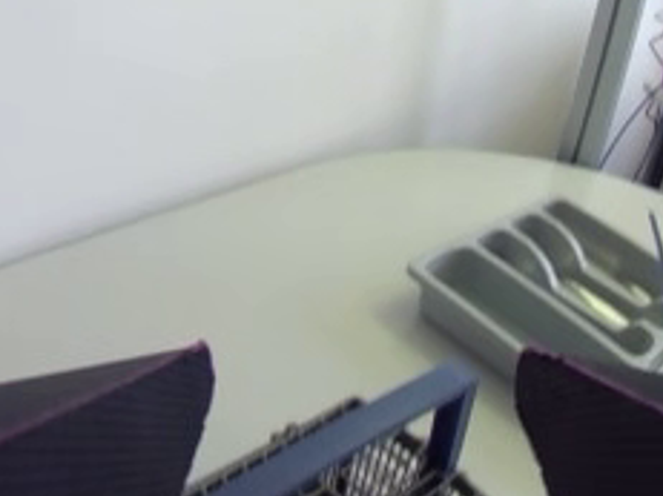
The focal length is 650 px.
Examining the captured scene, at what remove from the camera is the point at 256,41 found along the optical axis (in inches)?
30.40

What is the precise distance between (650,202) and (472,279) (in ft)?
1.436

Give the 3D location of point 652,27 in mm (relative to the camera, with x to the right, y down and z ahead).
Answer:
(799, -542, 1412)

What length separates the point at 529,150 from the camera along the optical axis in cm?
139.4

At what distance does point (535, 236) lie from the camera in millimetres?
758

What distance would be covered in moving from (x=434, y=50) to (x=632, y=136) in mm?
757

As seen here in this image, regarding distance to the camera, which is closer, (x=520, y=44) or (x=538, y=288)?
(x=538, y=288)

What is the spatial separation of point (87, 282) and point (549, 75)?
1044 mm

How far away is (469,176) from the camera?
0.944 metres

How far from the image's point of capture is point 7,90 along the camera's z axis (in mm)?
586

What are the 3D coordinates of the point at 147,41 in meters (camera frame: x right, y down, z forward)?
(-0.204, -0.224, 0.671)

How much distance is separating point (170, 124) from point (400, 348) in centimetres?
37.5

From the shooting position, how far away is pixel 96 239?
72.0 cm

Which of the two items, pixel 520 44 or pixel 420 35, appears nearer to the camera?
pixel 420 35

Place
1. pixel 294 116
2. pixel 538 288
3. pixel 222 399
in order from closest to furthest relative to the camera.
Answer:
pixel 222 399, pixel 538 288, pixel 294 116

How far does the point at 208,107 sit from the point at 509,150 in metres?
0.766

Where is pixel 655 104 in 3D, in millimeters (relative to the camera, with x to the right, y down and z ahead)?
(791, -342, 1421)

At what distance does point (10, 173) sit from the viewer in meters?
0.632

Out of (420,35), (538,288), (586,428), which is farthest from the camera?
(420,35)

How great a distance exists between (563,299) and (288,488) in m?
0.512

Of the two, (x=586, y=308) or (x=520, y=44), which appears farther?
(x=520, y=44)

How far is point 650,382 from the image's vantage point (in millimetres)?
85

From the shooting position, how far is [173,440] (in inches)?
3.89
